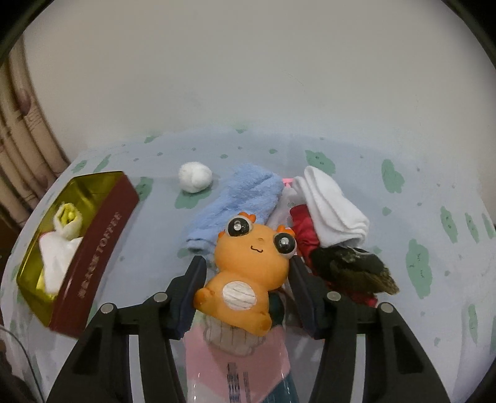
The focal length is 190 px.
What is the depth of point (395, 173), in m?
0.233
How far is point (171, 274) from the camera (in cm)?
17.4
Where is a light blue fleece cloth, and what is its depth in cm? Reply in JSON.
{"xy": [239, 195], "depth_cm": 18.3}
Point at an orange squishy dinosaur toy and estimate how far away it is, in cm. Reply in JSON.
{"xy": [248, 270], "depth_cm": 9.2}
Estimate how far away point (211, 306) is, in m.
0.079
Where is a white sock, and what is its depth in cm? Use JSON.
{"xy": [332, 205], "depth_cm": 15.1}
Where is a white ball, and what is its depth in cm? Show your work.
Position in the image: (195, 177)
Edges: (178, 180), (212, 173)
Apparent span = sqrt((212 - 178)**2 + (180 - 173)**2) = 35 px
Real span ~ 4.3 cm
Distance = focal length * real span / apparent span = 190 * 4.3 / 35 = 23.3 cm
